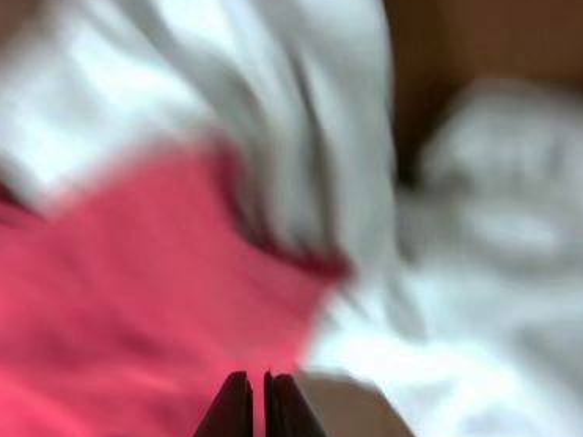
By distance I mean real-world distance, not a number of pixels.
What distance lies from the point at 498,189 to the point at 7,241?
0.627ft

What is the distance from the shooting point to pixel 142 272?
194 mm

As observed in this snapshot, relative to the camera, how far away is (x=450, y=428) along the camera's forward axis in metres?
0.172

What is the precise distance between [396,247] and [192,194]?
0.246ft

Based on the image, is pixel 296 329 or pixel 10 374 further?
pixel 10 374

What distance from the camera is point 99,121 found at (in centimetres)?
19.5

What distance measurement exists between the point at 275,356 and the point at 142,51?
12.4 centimetres

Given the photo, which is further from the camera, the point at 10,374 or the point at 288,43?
the point at 10,374

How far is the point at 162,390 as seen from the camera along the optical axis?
199mm

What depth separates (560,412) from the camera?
0.522 ft

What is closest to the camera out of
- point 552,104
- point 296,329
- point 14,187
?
point 552,104

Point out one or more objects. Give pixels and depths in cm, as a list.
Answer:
- red cloth (7, 338): 21.0 cm
- white cloth (525, 242): 16.2 cm

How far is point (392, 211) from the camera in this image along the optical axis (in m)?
0.171

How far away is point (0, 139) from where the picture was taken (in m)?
0.205

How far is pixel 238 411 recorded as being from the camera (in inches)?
2.97

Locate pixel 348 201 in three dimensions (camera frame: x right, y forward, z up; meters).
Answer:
(0.019, 0.174, 0.006)

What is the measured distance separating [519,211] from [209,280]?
4.22 inches

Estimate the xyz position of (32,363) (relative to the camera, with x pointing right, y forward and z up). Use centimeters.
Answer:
(-10.9, 20.9, -6.1)
